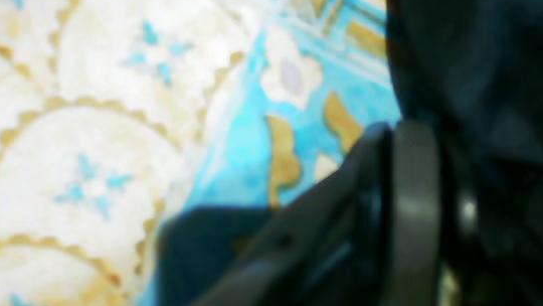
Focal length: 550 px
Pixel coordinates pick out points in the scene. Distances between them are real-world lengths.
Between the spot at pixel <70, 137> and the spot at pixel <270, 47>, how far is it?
5.3 cm.
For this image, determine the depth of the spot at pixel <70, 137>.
14.8 cm.
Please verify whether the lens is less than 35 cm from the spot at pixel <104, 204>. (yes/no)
Yes.
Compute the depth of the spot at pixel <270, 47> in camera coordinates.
14.8 cm.
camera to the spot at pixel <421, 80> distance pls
14.3 cm.
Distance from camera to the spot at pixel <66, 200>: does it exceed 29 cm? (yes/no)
No.
